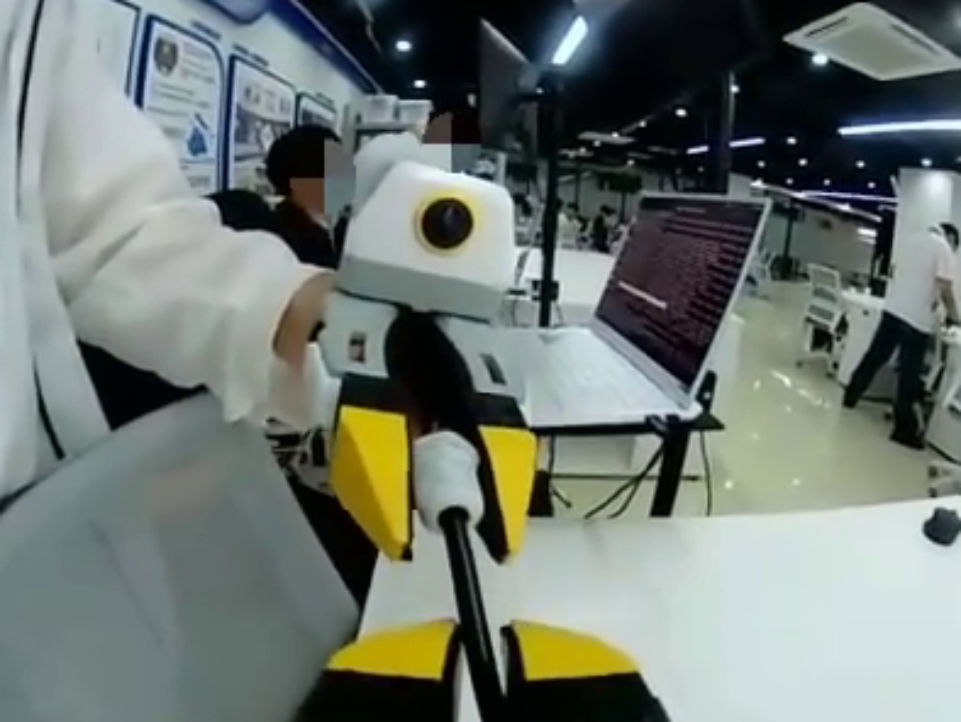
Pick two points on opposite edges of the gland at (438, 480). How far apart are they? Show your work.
True span ≈ 1.9 cm
Endpoints: (412, 484), (477, 476)
Span in pixels = √((477 − 412)² + (484 − 476)²) = 65 px
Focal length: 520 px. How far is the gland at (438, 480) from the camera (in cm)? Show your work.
Distance from the camera = focal length × true span ÷ span in pixels = 520 × 1.9 ÷ 65 = 15.2 cm
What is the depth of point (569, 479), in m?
2.09
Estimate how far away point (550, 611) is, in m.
0.45
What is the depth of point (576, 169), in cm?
439.7
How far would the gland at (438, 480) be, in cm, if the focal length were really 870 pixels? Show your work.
Distance from the camera = focal length × true span ÷ span in pixels = 870 × 1.9 ÷ 65 = 25.4 cm
